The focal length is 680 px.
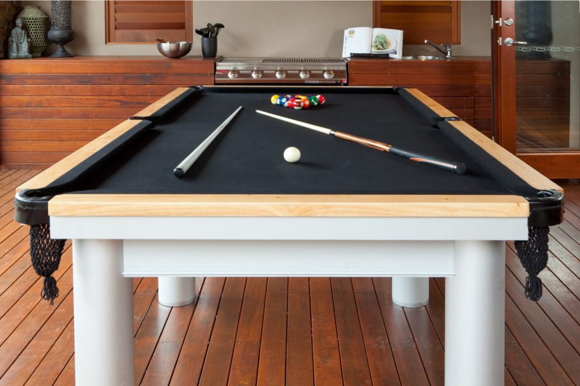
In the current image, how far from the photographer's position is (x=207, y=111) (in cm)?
287

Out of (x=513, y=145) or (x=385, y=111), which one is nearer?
(x=385, y=111)

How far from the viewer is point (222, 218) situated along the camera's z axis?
146cm

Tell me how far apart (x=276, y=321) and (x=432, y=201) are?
131cm

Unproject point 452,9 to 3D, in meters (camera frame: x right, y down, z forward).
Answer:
(1.35, -1.52, 5.66)

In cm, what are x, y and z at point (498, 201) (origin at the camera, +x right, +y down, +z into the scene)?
(44, 2, 146)

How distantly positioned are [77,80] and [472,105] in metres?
3.01

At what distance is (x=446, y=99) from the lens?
5.19 m

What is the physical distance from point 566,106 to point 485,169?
11.6 ft

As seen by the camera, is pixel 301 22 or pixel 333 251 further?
pixel 301 22

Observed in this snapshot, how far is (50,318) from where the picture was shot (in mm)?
2631

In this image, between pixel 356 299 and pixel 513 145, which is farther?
pixel 513 145

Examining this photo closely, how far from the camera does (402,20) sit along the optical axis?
564 cm

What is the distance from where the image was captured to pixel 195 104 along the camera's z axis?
3105 mm

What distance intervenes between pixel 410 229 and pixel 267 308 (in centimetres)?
139

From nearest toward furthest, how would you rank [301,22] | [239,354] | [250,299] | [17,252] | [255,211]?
[255,211]
[239,354]
[250,299]
[17,252]
[301,22]

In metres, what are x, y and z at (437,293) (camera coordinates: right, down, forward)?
(0.63, 0.43, 2.92)

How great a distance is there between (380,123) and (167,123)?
0.81m

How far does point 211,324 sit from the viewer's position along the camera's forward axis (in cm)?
261

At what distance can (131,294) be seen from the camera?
161cm

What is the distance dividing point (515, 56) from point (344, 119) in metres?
2.56

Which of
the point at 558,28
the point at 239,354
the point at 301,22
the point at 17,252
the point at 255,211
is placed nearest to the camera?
the point at 255,211

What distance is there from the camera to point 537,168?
480 centimetres
